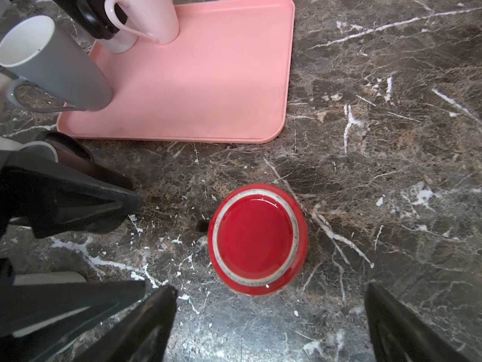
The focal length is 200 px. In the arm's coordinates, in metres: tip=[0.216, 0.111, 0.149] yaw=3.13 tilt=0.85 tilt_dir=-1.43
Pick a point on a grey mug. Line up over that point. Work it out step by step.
Grey mug: at (50, 63)
Where the gripper would land: (282, 284)
Offset right in the picture ~ -0.292 m
Offset up in the picture ~ 0.231 m
Picture right, in the arm's axes = (cos(yaw), sin(yaw)) = (cos(3.13), sin(3.13)) = (-1.000, 0.012)
Picture up, in the arm's axes = (-sin(yaw), cos(yaw)) = (-0.012, -1.000)
Move = offset right * picture right + offset up * picture up = -0.292 * (-1.000, 0.012) + 0.231 * (-0.012, -1.000) = (0.289, -0.235) m
New position = tip + move = (0.216, 0.111) + (0.289, -0.235) = (0.505, -0.124) m
Distance to move = sqrt(0.289**2 + (-0.235)**2) = 0.372 m
Lined up to begin with (within 0.02 m)? 0.372 >= 0.02, so no
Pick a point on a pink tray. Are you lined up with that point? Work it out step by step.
Pink tray: at (202, 88)
Where the gripper would land: (282, 284)
Offset right in the picture ~ -0.133 m
Offset up in the picture ~ 0.256 m
Picture right, in the arm's axes = (cos(yaw), sin(yaw)) = (cos(3.13), sin(3.13)) = (-1.000, 0.012)
Picture up, in the arm's axes = (-sin(yaw), cos(yaw)) = (-0.012, -1.000)
Move = offset right * picture right + offset up * picture up = -0.133 * (-1.000, 0.012) + 0.256 * (-0.012, -1.000) = (0.130, -0.258) m
New position = tip + move = (0.216, 0.111) + (0.130, -0.258) = (0.346, -0.147) m
Distance to move = sqrt(0.130**2 + (-0.258)**2) = 0.289 m
Lined up (within 0.02 m)? 0.289 >= 0.02, so no
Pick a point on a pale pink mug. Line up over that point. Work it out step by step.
Pale pink mug: at (152, 14)
Where the gripper would land: (282, 284)
Offset right in the picture ~ -0.202 m
Offset up in the picture ~ 0.352 m
Picture right, in the arm's axes = (cos(yaw), sin(yaw)) = (cos(3.13), sin(3.13)) = (-1.000, 0.012)
Picture up, in the arm's axes = (-sin(yaw), cos(yaw)) = (-0.012, -1.000)
Move = offset right * picture right + offset up * picture up = -0.202 * (-1.000, 0.012) + 0.352 * (-0.012, -1.000) = (0.198, -0.354) m
New position = tip + move = (0.216, 0.111) + (0.198, -0.354) = (0.414, -0.243) m
Distance to move = sqrt(0.198**2 + (-0.354)**2) = 0.406 m
Lined up to begin with (within 0.02 m)? 0.406 >= 0.02, so no
